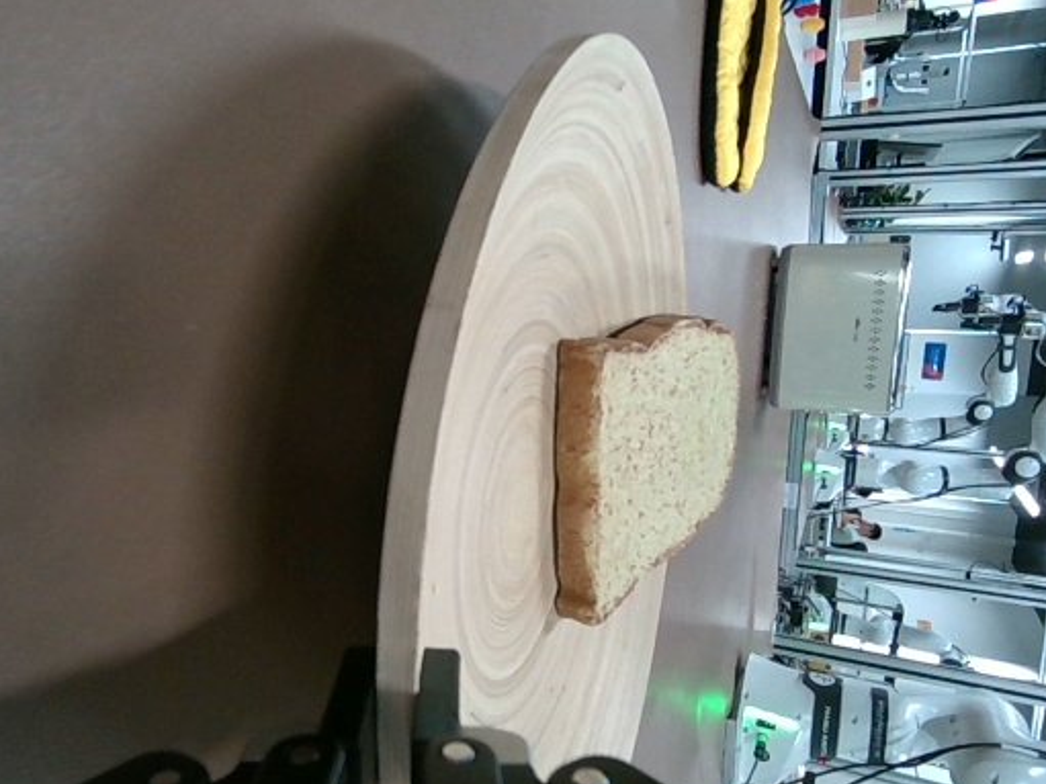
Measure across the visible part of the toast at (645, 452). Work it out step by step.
Physical size ≈ 11.1 cm
Edge pixels: (645, 318), (645, 574)
Size in pixels = 574 − 318 = 256 px
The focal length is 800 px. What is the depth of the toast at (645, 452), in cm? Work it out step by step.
Depth = focal length × physical size / size in pixels = 800 × 11.1 / 256 = 34.7 cm
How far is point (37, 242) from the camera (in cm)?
13.2
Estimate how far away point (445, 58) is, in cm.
24.9
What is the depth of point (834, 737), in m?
1.166
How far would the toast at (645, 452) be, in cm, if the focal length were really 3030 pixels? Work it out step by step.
Depth = focal length × physical size / size in pixels = 3030 × 11.1 / 256 = 131.4 cm
